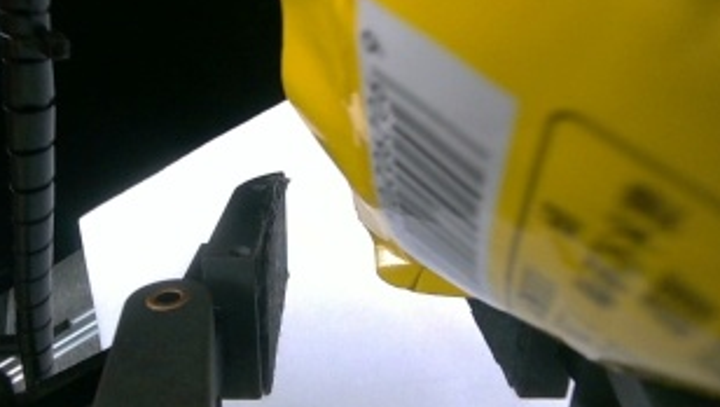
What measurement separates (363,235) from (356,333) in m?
0.055

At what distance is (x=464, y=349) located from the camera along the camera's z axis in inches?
8.38

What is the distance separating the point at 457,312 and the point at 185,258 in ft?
0.511

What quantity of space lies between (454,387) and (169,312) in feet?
0.527

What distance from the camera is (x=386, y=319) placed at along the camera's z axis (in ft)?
0.756

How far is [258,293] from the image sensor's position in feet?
0.254

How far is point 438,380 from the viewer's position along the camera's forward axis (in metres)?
0.207

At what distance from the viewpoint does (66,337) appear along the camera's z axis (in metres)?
1.178

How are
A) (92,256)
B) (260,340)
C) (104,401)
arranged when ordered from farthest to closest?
(92,256)
(260,340)
(104,401)

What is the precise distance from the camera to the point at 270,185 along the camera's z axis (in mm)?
103

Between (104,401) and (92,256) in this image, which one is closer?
(104,401)

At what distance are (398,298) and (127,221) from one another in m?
0.193

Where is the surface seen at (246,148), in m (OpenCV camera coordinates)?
(-0.077, -0.037, 0.340)

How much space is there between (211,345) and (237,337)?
0.014 meters

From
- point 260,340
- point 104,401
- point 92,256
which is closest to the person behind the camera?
point 104,401

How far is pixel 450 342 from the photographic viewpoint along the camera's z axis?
21.6 cm

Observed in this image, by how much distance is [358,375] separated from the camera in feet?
0.712

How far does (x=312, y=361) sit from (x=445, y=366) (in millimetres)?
58

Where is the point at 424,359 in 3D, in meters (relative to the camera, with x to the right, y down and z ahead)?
(0.026, 0.064, 0.214)

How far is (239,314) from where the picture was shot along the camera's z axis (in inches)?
2.99

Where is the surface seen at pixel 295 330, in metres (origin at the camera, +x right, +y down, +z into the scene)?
(-0.030, 0.060, 0.239)

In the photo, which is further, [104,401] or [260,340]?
[260,340]
